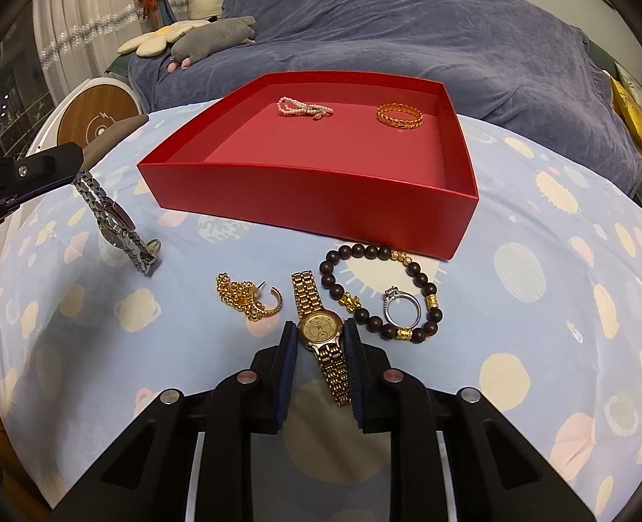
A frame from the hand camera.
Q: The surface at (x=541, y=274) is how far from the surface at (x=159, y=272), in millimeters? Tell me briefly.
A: I get 271 mm.
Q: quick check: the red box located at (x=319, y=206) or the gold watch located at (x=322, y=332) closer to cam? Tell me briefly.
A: The nearer one is the gold watch.
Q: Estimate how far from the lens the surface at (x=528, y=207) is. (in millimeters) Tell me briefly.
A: 173 mm from the camera.
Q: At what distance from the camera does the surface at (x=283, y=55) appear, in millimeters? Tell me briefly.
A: About 665 mm.
